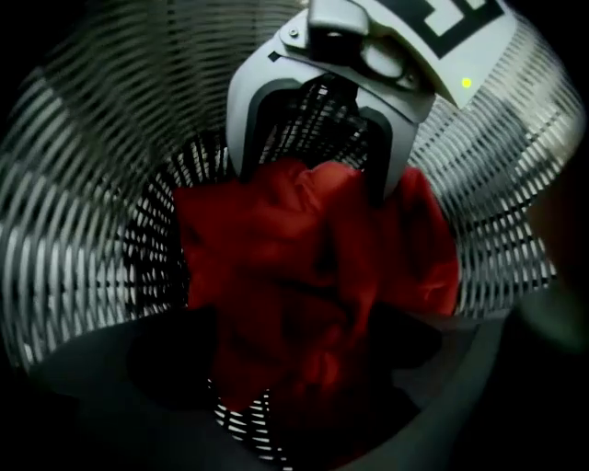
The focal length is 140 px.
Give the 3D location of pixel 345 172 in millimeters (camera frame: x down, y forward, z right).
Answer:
(-73, 140, 58)

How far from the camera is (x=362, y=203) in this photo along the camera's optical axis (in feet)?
0.434

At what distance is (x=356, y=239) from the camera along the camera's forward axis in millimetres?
111

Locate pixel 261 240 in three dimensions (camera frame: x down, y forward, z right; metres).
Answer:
(0.003, 0.120, -0.028)

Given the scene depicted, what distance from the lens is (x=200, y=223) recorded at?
0.129 m

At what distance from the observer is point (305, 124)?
15.8cm

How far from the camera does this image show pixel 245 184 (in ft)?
0.431

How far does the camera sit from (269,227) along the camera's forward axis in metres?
0.119

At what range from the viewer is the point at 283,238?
0.117 m

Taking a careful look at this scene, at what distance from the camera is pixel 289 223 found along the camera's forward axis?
0.118 meters
